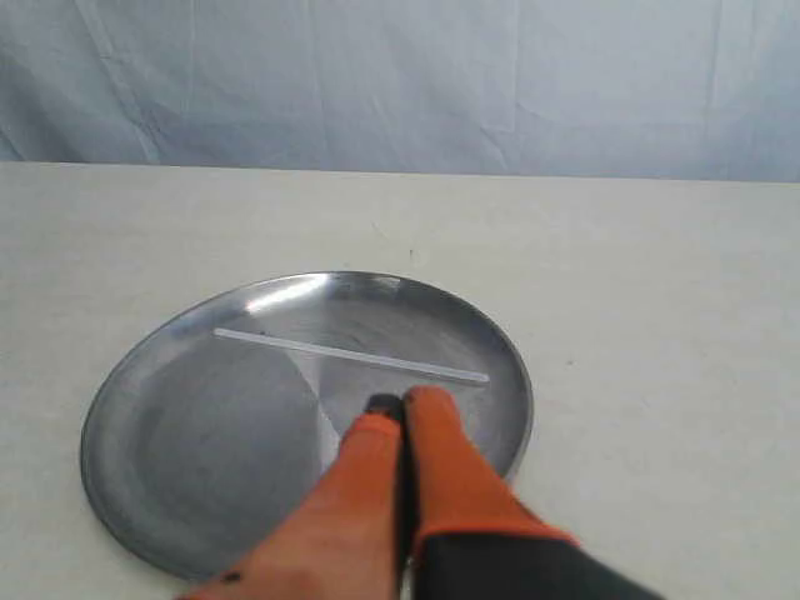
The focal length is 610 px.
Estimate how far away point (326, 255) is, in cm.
54.7
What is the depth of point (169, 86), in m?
0.767
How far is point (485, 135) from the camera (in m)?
0.763
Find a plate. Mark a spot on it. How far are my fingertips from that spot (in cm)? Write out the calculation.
Where the fingertips would meet: pixel (406, 450), depth ≈ 12.0 cm
Plate: pixel (215, 425), depth ≈ 36.8 cm
Forward = object depth - fingertip depth = 36.8 - 12.0 = 24.8 cm
Right of the fingertips ≈ -11.0 cm
Down from the fingertips ≈ 5.4 cm
Straight-line distance = √(forward² + right² + down²) = √(24.8² + (-11.0)² + 5.4²) = 27.7 cm
